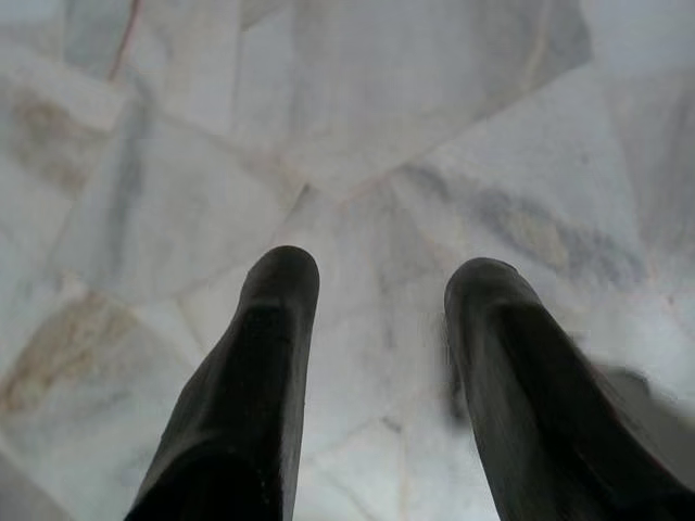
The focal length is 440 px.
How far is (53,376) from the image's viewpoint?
0.72m

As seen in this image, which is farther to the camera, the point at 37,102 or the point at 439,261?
the point at 37,102

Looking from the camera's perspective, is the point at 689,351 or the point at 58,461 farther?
the point at 58,461

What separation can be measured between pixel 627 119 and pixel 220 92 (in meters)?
0.61

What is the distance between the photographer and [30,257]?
74.2cm

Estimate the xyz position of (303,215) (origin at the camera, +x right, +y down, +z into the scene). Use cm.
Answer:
(-6.9, -7.4, 67.5)

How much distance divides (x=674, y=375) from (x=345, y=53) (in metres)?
0.67

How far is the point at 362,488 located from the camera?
663mm

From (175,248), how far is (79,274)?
0.17 meters

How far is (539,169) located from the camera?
633 mm

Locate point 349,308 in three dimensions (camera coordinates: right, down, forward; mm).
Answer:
(2, 69, 666)

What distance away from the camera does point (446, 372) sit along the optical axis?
2.120ft

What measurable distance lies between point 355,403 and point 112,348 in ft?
1.32

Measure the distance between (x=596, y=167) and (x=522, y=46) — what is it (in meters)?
0.21

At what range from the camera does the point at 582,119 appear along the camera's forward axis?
625 millimetres

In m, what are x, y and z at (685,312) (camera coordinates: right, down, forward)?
(0.475, 0.068, 0.611)

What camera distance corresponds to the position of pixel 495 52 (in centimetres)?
64.0

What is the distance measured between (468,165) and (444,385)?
328mm

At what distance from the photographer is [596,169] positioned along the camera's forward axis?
2.041 ft

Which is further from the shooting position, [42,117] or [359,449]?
[42,117]

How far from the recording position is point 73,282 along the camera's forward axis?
28.45 inches
